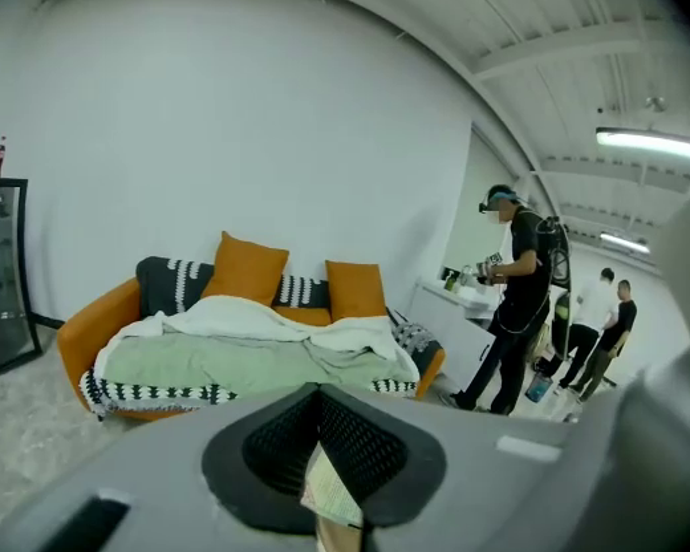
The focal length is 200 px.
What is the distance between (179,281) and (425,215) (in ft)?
5.723

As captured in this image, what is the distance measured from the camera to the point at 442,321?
57.09 inches

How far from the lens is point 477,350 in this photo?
1.196 meters

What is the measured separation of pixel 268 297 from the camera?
3.139 ft

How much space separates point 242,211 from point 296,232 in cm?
33.5

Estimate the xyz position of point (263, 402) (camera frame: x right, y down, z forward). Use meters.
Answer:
(-0.037, 0.059, 0.078)

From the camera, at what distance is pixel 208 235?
36.90 inches

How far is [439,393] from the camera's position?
1431 millimetres

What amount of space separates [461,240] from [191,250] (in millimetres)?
2402

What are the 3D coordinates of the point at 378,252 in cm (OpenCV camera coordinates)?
(24.5, -16.8, 144.5)

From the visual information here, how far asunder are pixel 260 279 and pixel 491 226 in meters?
2.770

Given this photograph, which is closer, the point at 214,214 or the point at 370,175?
the point at 214,214

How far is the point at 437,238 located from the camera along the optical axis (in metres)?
1.673

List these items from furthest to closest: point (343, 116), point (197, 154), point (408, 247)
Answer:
1. point (408, 247)
2. point (343, 116)
3. point (197, 154)

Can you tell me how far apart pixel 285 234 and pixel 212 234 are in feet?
1.364

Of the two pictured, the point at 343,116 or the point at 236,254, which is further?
the point at 343,116

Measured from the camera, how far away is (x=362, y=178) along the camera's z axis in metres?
1.247

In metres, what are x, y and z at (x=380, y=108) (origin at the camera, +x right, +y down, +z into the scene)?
(0.270, -1.148, 1.160)

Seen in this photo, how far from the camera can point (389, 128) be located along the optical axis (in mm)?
1229

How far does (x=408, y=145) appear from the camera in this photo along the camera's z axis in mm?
1323

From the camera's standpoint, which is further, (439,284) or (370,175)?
(439,284)

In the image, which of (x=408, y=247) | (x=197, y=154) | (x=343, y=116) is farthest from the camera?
(x=408, y=247)

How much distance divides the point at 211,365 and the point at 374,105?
1727 millimetres
